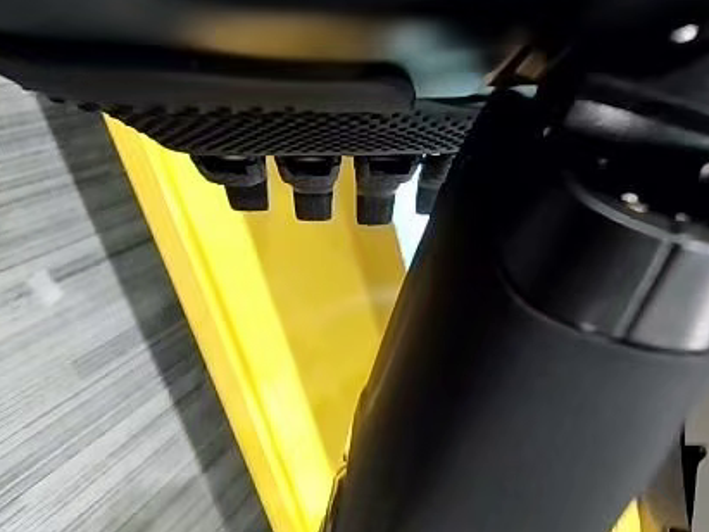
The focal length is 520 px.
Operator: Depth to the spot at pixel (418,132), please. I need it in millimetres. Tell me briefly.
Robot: The spot at pixel (418,132) lies at roughly 89 millimetres from the camera.
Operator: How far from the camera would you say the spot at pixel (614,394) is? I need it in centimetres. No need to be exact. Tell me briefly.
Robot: The spot at pixel (614,394) lies at roughly 6 centimetres from the camera.
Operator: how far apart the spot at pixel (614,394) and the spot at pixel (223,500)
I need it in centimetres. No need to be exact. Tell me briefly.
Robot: Going straight from the spot at pixel (614,394) to the spot at pixel (223,500) covers 87 centimetres.
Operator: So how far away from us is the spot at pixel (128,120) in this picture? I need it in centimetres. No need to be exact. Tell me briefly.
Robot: The camera is separated from the spot at pixel (128,120) by 8 centimetres.
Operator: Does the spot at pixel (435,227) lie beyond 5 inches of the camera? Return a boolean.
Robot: false
